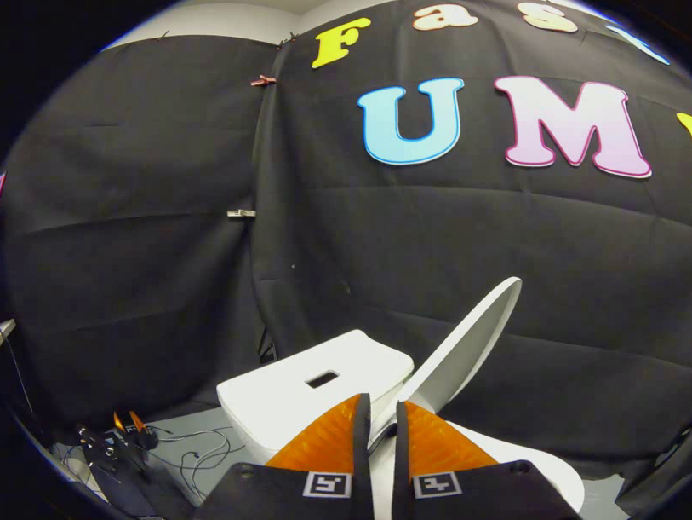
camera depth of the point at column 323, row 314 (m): 1.02
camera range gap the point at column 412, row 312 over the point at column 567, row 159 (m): 0.31
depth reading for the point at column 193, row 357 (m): 1.04
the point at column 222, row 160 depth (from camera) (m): 0.92
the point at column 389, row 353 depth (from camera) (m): 0.53
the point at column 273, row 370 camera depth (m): 0.45
